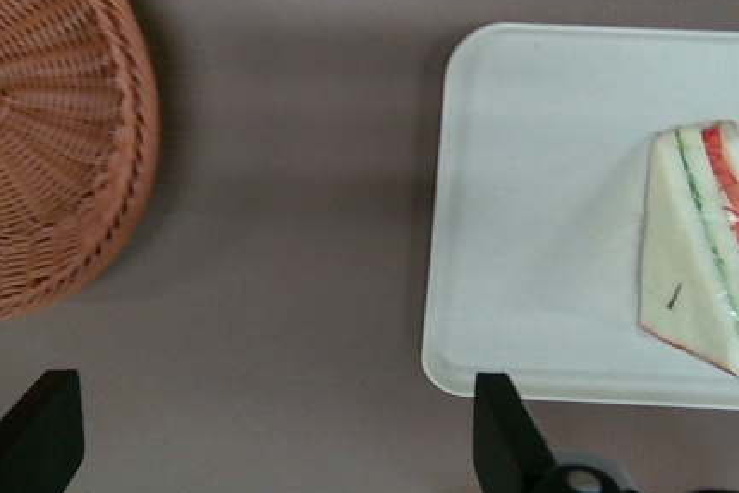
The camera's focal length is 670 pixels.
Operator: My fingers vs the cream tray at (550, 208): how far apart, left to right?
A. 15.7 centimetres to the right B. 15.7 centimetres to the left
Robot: A.
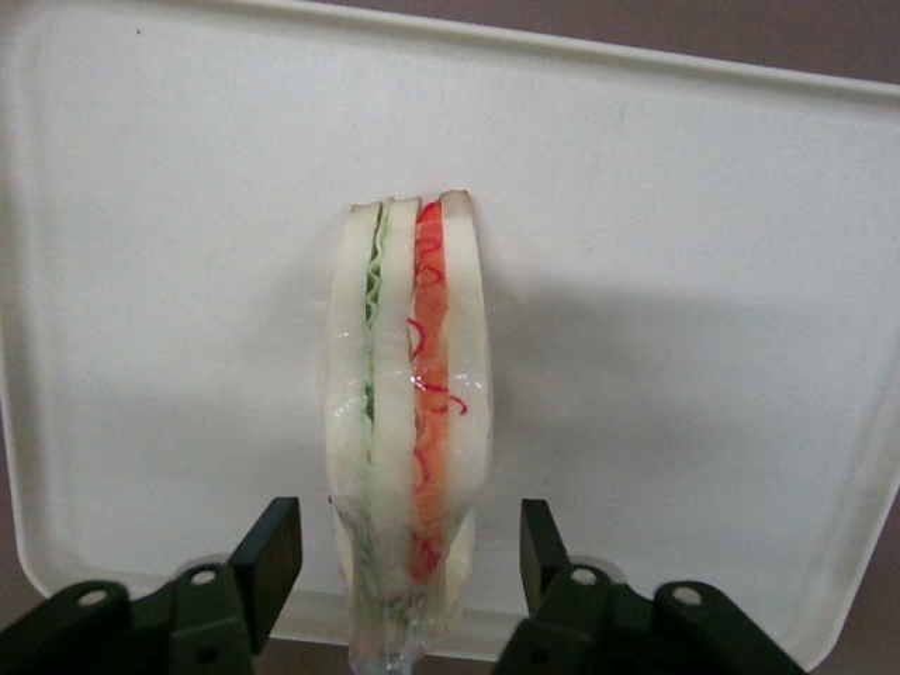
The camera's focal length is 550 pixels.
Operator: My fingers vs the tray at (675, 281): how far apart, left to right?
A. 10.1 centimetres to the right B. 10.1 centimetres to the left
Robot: A.
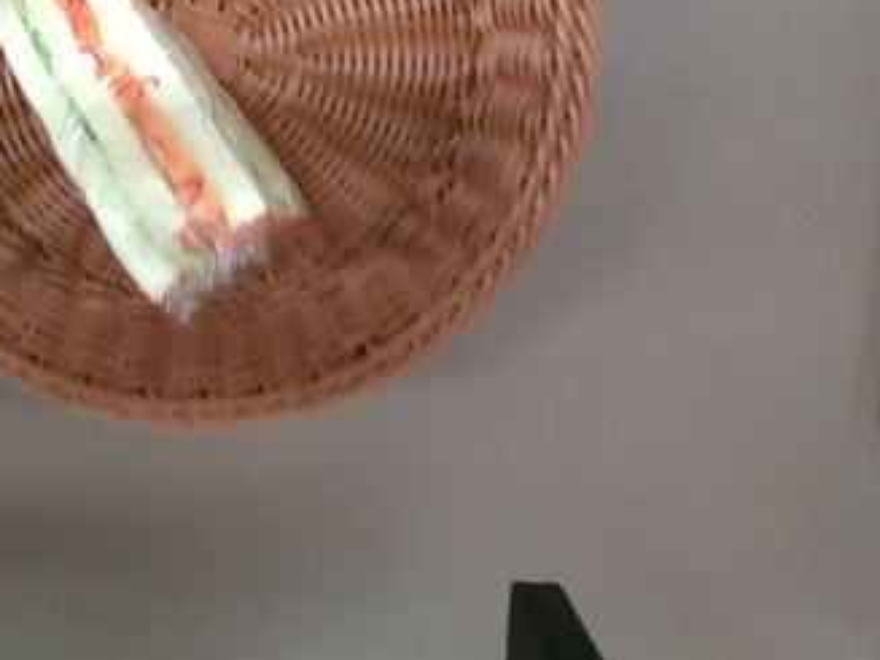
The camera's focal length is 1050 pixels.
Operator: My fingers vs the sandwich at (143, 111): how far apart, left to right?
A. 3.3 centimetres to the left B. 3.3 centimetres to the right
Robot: A.
